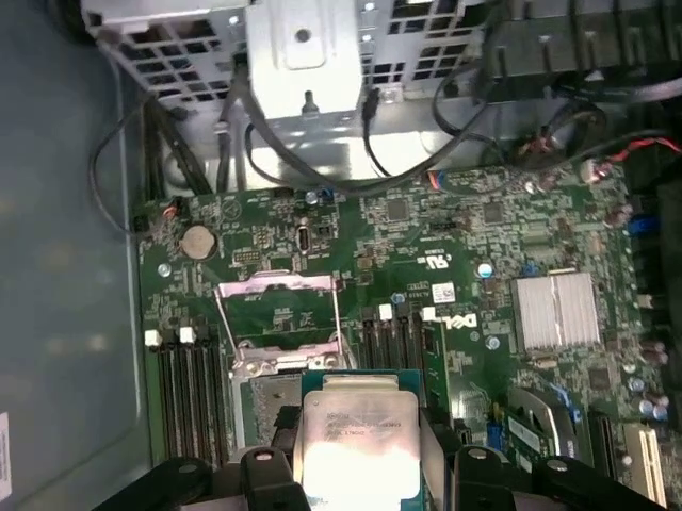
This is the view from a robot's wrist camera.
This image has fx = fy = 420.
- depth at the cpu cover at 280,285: 257mm
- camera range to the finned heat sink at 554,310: 244mm
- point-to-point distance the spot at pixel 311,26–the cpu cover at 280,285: 141mm
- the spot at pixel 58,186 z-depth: 195mm
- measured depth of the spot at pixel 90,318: 210mm
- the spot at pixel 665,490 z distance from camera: 244mm
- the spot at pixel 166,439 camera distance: 250mm
